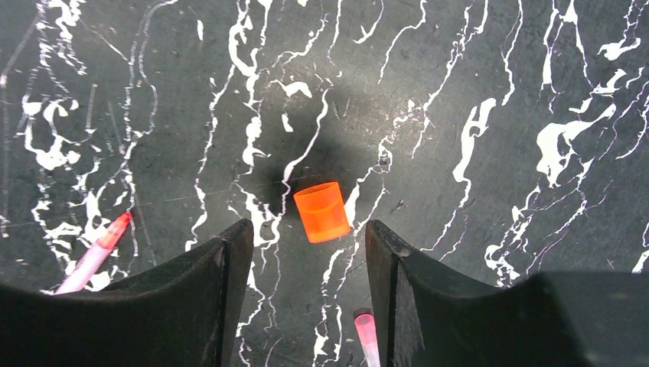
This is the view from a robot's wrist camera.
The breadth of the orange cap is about 2.6 centimetres.
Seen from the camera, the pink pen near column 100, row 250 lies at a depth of 19.9 centimetres.
